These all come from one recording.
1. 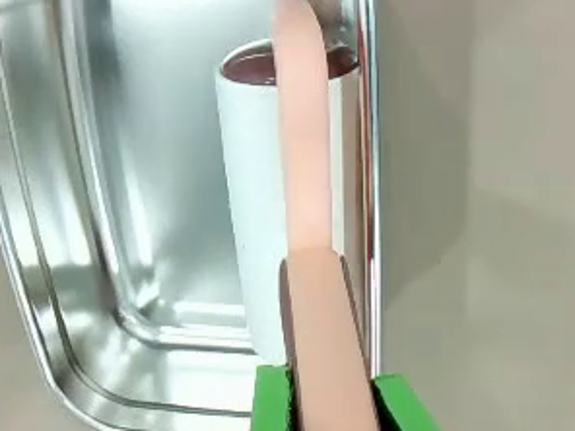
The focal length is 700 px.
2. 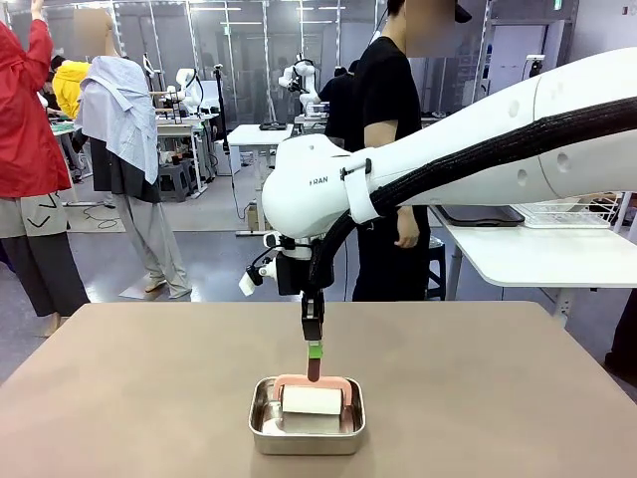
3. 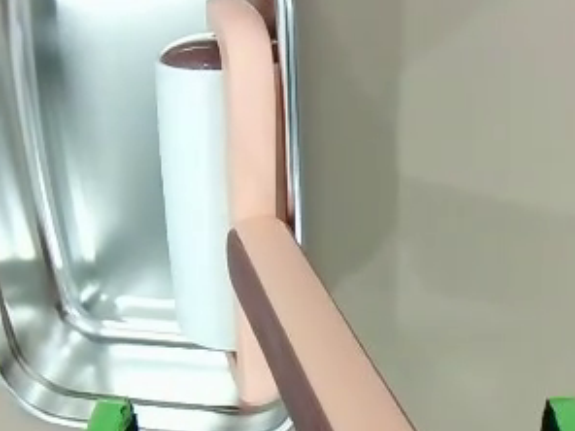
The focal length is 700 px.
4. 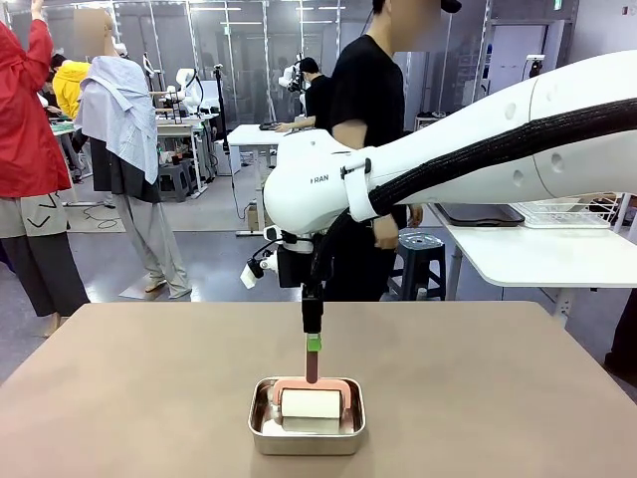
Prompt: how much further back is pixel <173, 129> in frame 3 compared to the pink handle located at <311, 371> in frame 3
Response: ~2.8 inches

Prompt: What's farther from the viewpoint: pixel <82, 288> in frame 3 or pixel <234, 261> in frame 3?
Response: pixel <82, 288> in frame 3

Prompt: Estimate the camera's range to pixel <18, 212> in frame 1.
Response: ~9.2 inches

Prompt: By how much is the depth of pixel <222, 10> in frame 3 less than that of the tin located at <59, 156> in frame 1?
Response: 2.3 inches

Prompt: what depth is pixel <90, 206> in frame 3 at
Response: ~11.2 inches

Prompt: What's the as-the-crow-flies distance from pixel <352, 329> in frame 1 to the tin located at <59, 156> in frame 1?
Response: ~5.9 inches

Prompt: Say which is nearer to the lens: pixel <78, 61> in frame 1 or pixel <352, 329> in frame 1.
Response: pixel <352, 329> in frame 1

